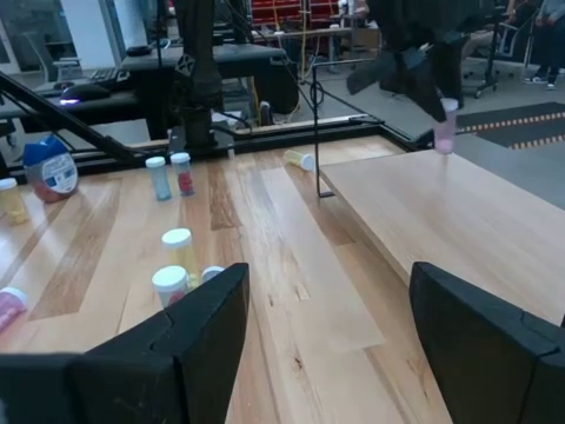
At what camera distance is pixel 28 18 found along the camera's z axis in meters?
3.964

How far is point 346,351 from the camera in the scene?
29.5 centimetres

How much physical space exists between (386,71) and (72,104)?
0.916m

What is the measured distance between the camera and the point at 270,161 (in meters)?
0.701

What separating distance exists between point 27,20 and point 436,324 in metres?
5.107

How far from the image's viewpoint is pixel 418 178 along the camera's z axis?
1.539 ft

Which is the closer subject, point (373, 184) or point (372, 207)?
point (372, 207)

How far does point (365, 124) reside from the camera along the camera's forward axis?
0.806 meters

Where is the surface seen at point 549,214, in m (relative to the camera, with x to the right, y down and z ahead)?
(0.265, 0.003, 0.364)

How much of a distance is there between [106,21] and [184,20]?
13.855 ft

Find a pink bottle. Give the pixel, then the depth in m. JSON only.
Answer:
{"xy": [444, 133], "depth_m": 0.458}

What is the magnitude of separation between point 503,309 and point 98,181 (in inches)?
28.09

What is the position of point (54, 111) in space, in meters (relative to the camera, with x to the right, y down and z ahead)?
(-0.390, -0.173, 0.662)

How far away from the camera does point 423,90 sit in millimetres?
409

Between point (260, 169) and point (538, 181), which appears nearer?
point (260, 169)

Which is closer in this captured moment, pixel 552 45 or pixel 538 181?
pixel 538 181

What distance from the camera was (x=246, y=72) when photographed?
41.56 inches

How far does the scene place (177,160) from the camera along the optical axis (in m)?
0.578
